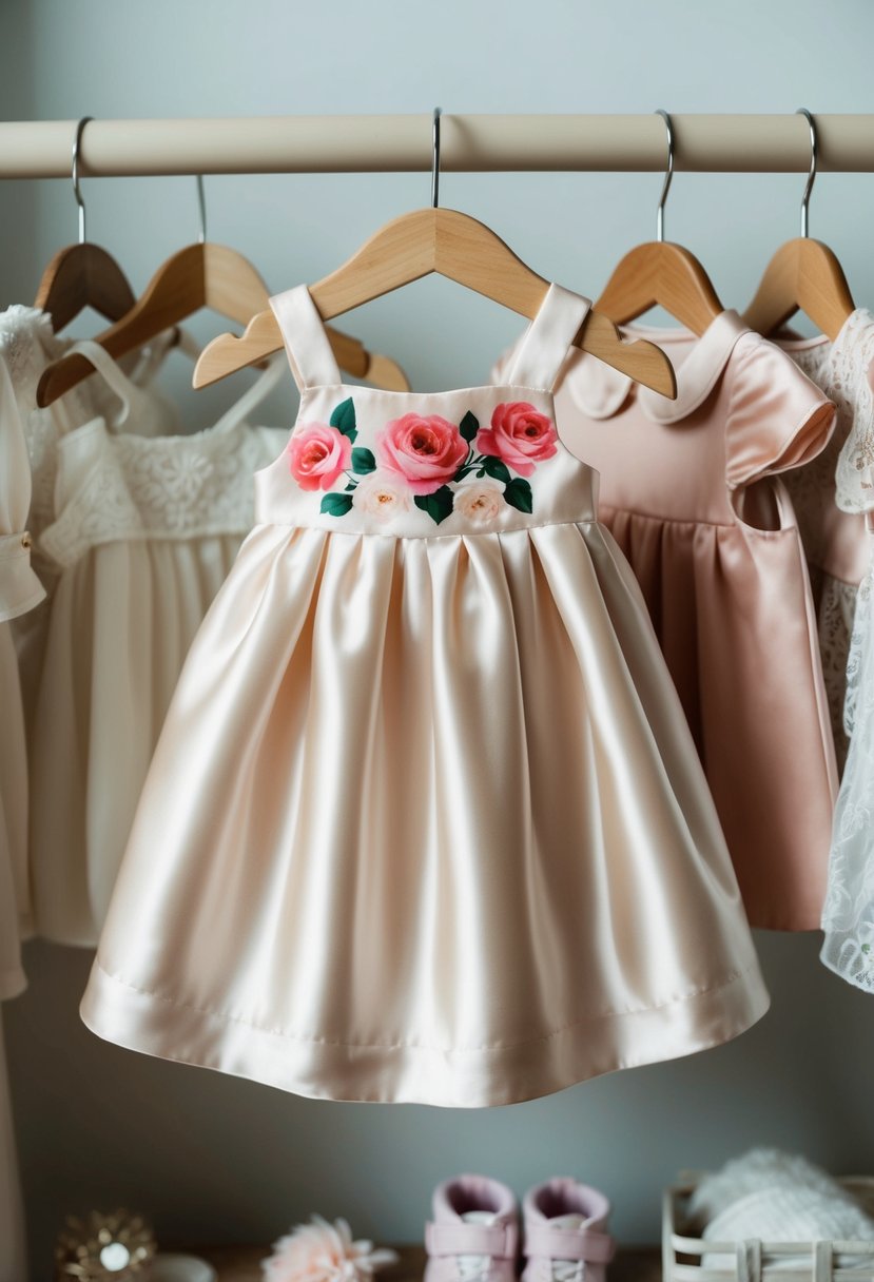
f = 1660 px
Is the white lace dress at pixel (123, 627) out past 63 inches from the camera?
no
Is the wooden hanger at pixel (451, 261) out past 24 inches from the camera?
yes
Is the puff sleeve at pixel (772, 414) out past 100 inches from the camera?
no
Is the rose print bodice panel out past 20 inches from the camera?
yes
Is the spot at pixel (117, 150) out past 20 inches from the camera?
yes
